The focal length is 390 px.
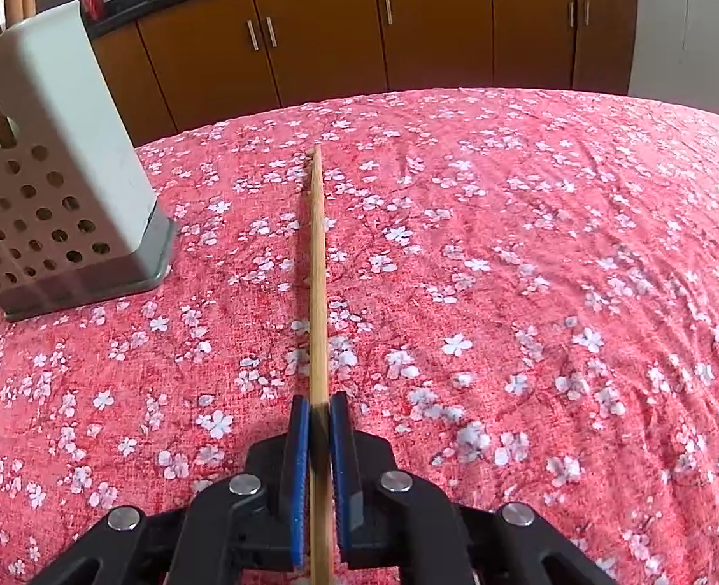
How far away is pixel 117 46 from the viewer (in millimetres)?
914

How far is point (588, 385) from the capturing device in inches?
4.90

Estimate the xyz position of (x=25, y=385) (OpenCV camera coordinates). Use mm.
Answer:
(-171, 47, 144)

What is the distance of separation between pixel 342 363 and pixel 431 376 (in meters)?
0.033

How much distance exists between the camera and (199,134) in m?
0.293

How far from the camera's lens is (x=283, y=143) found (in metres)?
0.263

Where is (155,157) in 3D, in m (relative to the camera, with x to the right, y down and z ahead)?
(-0.166, -0.114, 0.281)

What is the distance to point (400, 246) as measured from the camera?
0.596ft

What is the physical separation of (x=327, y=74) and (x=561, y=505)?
1361 millimetres

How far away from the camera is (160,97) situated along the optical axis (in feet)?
3.609

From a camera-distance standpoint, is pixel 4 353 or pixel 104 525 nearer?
pixel 104 525

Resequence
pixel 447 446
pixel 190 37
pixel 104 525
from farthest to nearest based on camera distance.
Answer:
pixel 190 37 → pixel 447 446 → pixel 104 525

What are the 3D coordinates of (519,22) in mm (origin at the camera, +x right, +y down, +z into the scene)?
(609, -981, 1101)

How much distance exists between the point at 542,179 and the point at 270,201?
6.36 inches

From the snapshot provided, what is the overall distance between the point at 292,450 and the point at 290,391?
0.055 m

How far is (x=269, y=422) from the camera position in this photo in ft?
0.424

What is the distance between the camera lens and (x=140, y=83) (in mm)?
1040

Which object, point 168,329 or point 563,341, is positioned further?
point 168,329

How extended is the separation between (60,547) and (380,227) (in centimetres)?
20.5

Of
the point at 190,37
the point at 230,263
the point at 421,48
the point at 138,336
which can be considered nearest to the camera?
the point at 138,336

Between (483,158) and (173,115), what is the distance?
4.258 ft

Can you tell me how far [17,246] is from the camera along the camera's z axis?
14.3 cm

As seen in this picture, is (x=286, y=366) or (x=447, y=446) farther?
(x=286, y=366)
